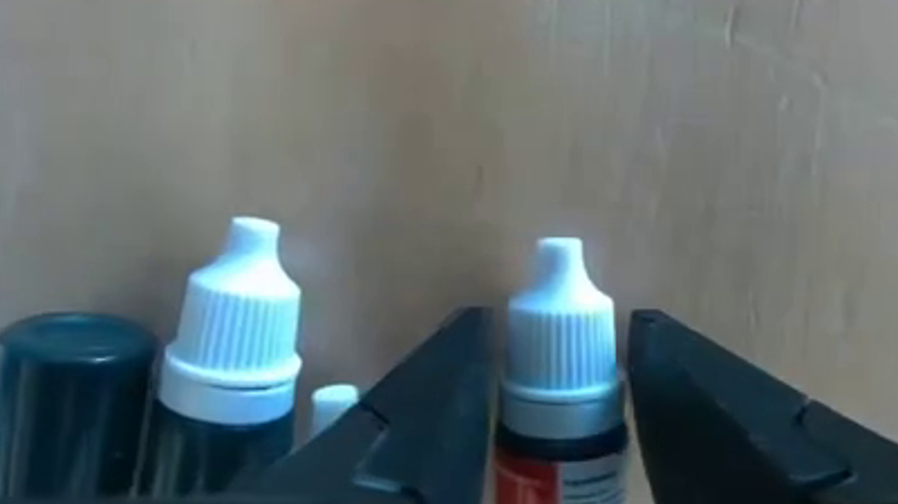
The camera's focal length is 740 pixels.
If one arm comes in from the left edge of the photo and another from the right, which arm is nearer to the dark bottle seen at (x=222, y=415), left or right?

Left.

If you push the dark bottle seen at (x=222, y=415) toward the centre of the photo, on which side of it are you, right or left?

Left.

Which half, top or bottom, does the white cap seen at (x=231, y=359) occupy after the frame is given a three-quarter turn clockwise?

Bottom.

